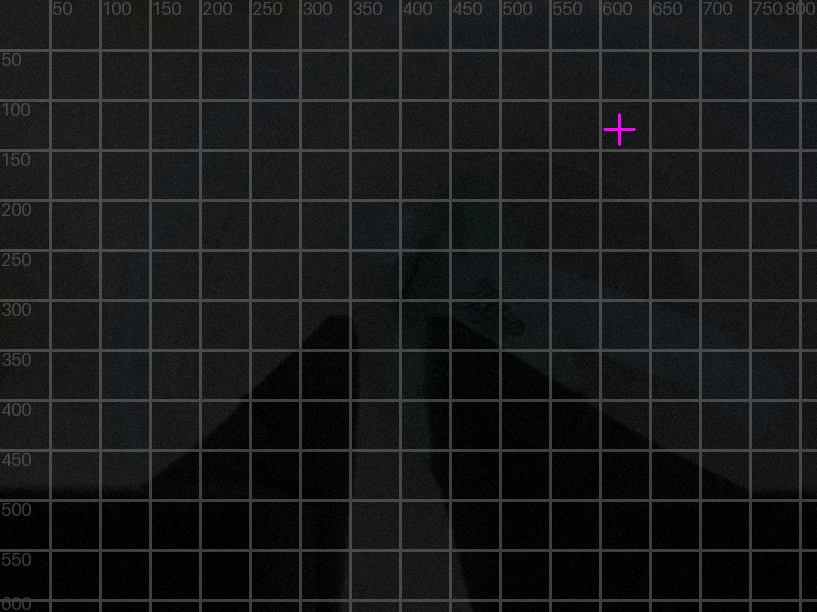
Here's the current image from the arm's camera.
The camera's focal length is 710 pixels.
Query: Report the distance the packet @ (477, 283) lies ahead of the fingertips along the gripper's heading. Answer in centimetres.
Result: Roughly 1.2 cm.
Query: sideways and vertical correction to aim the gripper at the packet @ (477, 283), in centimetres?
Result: Approximately 1.6 cm to the right and 0.5 cm up.
